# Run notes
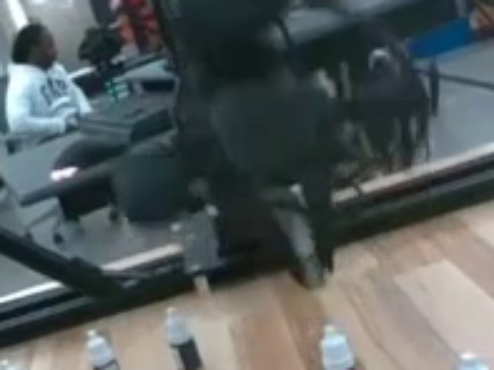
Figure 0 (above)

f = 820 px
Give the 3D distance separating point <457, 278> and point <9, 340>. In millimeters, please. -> approx 403 millimetres
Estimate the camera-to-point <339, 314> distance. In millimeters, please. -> It's 639 millimetres away.
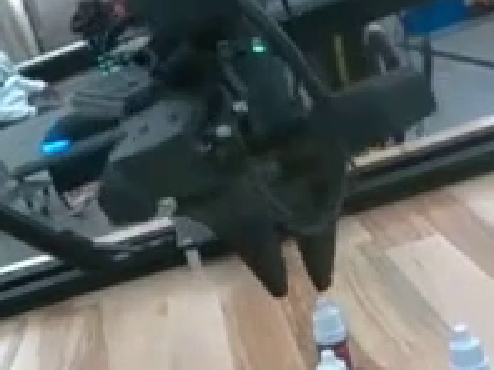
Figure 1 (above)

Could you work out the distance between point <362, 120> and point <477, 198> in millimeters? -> Around 368 millimetres, point to point.
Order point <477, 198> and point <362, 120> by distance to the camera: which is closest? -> Pretty sure it's point <362, 120>.
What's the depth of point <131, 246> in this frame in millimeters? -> Looks like 784 millimetres.
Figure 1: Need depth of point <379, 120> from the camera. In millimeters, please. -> Looks like 410 millimetres.
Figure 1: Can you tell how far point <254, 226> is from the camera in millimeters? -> Point <254, 226> sits about 465 millimetres away.
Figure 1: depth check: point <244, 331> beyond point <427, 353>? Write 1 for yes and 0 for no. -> 1
